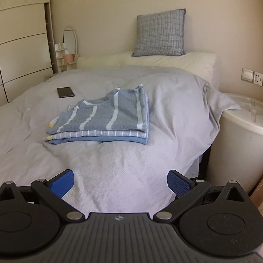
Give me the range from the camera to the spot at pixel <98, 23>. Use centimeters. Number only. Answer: 132.8
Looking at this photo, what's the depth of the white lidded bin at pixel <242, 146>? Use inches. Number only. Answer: 21.5
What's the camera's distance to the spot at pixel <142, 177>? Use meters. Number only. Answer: 0.352
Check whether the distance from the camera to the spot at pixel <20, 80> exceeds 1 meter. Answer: Yep
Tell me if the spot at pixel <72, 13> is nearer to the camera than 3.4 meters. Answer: Yep
